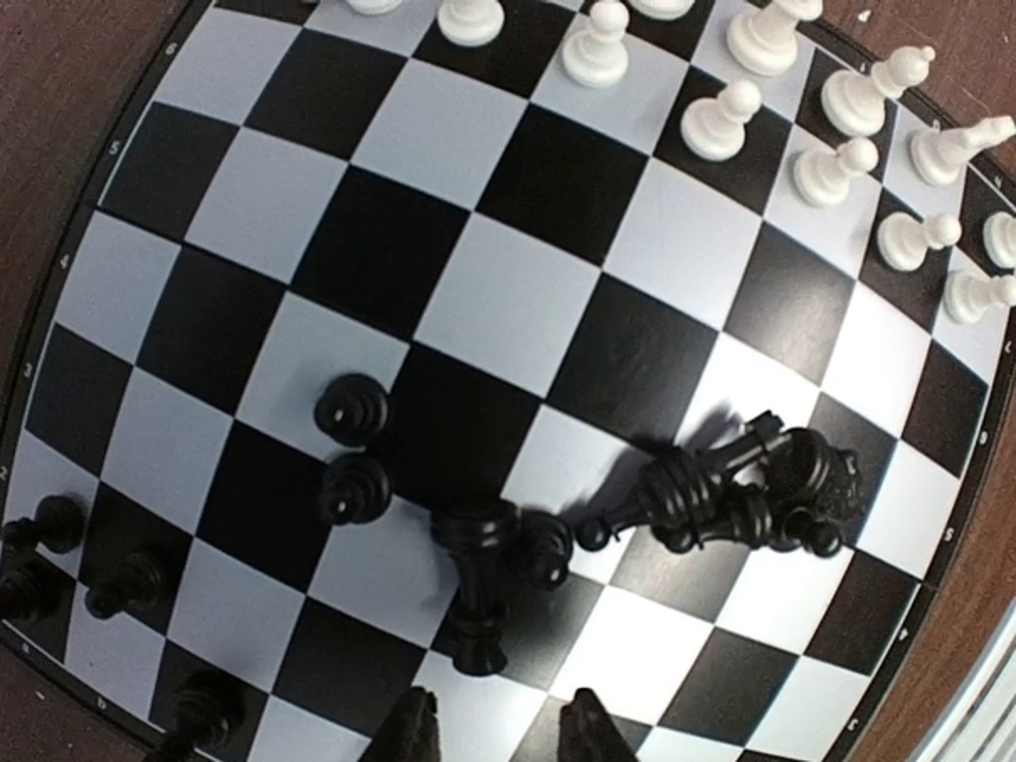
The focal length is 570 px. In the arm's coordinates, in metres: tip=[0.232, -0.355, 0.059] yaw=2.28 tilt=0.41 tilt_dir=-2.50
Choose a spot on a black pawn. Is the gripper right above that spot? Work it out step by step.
Black pawn: at (58, 525)
Where the gripper would land: (496, 662)
Gap right in the picture ≈ -0.113 m
Gap up in the picture ≈ 0.025 m
Picture right, in the arm's axes = (cos(yaw), sin(yaw)) = (cos(2.28), sin(2.28)) = (-0.651, 0.759)
Picture up, in the arm's axes = (-sin(yaw), cos(yaw)) = (-0.759, -0.651)
Move = gap right * picture right + gap up * picture up = -0.113 * (-0.651, 0.759) + 0.025 * (-0.759, -0.651) = (0.055, -0.102) m
Goal = tip + move = (0.232, -0.355) + (0.055, -0.102) = (0.287, -0.457) m
Length of the move = sqrt(0.055^2 + (-0.102)^2) = 0.116 m
Lined up (within 0.02 m)? 0.116 >= 0.02, so no
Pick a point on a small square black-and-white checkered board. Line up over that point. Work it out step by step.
Small square black-and-white checkered board: at (345, 192)
Where the gripper would land: (496, 662)
Gap right in the picture ≈ -0.035 m
Gap up in the picture ≈ 0.104 m
Picture right, in the arm's axes = (cos(yaw), sin(yaw)) = (cos(2.28), sin(2.28)) = (-0.651, 0.759)
Picture up, in the arm's axes = (-sin(yaw), cos(yaw)) = (-0.759, -0.651)
Move = gap right * picture right + gap up * picture up = -0.035 * (-0.651, 0.759) + 0.104 * (-0.759, -0.651) = (-0.056, -0.094) m
Goal = tip + move = (0.232, -0.355) + (-0.056, -0.094) = (0.176, -0.449) m
Length of the move = sqrt((-0.056)^2 + (-0.094)^2) = 0.109 m
Already lined up (within 0.02 m)? 0.109 >= 0.02, so no
